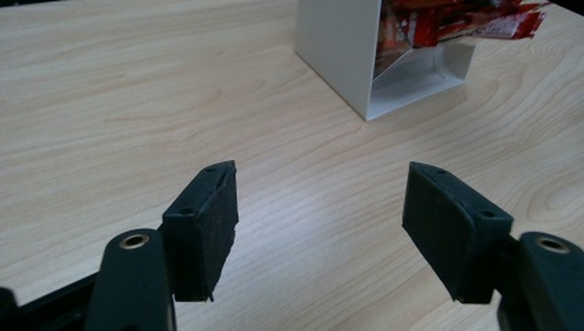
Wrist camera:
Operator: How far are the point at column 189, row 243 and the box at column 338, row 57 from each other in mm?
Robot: approx. 236 millimeters
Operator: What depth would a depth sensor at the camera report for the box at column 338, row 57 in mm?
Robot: approx. 265 millimeters
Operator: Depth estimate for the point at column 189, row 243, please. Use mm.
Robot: approx. 69 millimeters
